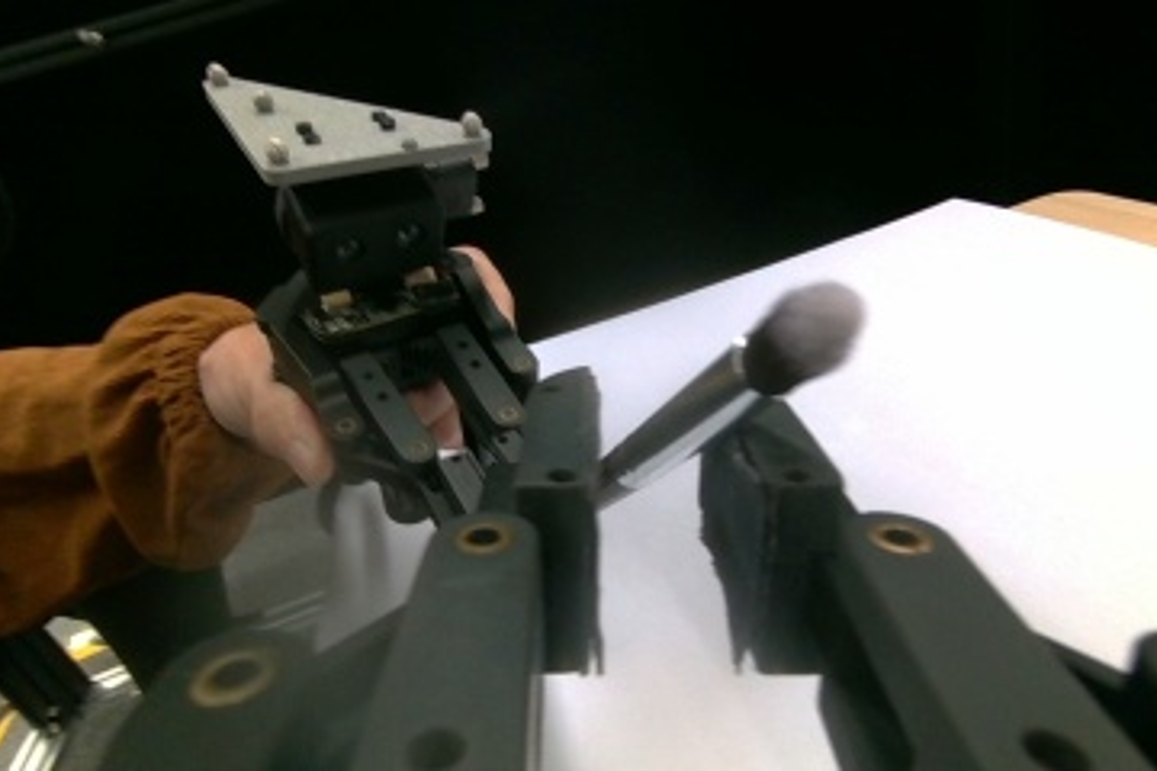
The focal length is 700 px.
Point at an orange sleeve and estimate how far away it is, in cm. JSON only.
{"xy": [85, 480], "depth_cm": 30.4}
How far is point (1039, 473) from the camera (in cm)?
28.1
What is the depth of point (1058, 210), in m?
0.53
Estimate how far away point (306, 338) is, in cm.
21.0
